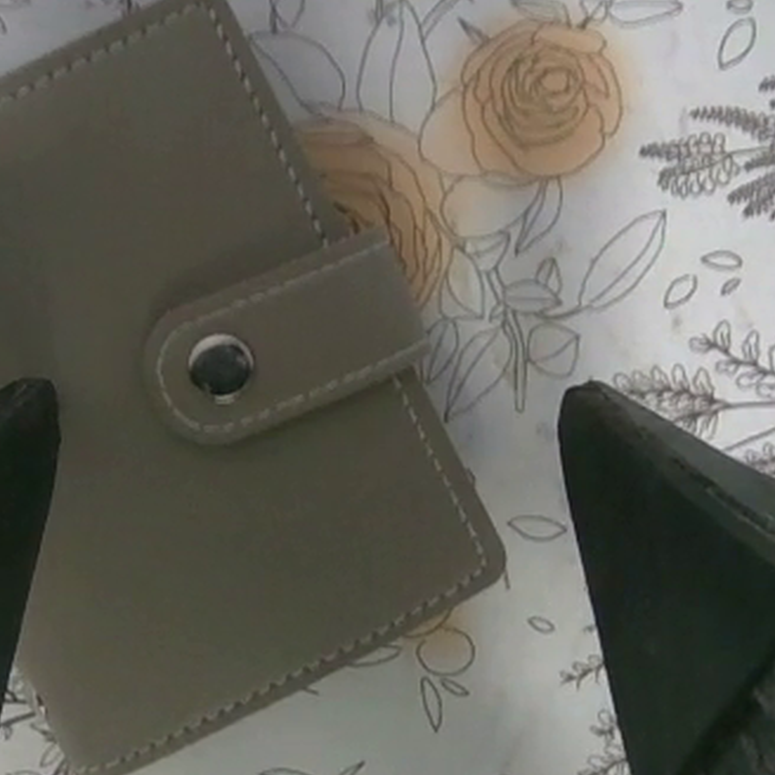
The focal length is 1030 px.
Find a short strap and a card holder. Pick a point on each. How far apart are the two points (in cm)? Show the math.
Short strap: pixel (317, 334), depth ≈ 15.0 cm
Card holder: pixel (83, 270), depth ≈ 14.9 cm
Difference across the image ≈ 3.5 cm
Depth difference = 15.0 - 14.9 = 0.1 cm
Total distance = √(difference across the image² + depth difference²) = √(3.5² + 0.1²) = 3.5 cm
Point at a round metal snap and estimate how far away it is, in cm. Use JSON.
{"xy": [218, 369], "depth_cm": 15.0}
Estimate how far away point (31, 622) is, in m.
0.158
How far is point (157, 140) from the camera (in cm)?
14.8
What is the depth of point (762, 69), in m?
0.169
